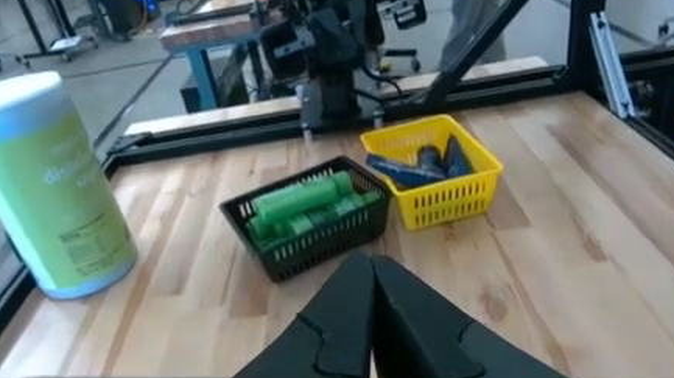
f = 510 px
Which is more close to camera, the black basket at (302,218) or the point at (270,105)?
Answer:
The black basket at (302,218).
Is the point at (50,22) less than 400 inches out from the lens? Reply YES or NO.
Answer:
YES.
Tell me how far into the scene the point at (467,227) sits, measured from the camera.
Answer:
20.5 inches.
need distance the black basket at (302,218) to the point at (270,105)
Answer:
18.6 inches.
Which is further off, the point at (251,100) or the point at (134,287)?
Answer:
The point at (251,100).
How far does the point at (251,100) sit from the point at (134,287)?
Answer:
89.4 inches.
